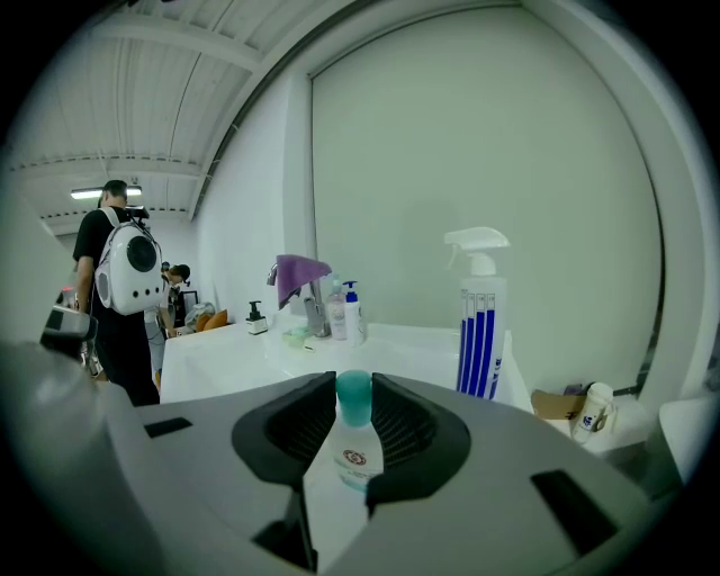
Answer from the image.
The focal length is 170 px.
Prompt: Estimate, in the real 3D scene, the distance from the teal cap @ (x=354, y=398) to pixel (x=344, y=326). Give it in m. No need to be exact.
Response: 0.38 m

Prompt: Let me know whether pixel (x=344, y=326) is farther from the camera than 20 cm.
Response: Yes

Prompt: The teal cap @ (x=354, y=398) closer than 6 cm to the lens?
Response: No

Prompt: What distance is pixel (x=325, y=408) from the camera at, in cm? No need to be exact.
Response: 9 cm

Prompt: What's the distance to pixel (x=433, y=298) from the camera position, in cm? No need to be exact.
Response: 57 cm

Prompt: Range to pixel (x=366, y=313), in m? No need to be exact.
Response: 0.73 m

